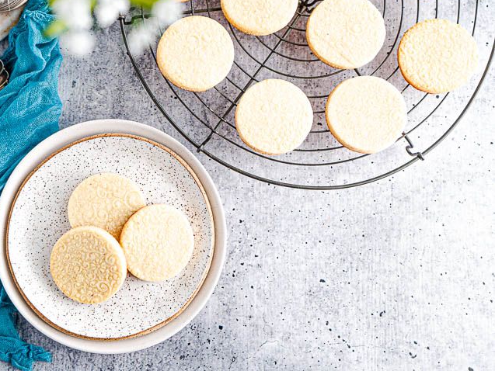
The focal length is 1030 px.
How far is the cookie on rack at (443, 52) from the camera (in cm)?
87.3
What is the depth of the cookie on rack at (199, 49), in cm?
86.9
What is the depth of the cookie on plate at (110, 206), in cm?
87.0
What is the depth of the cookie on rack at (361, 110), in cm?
86.9
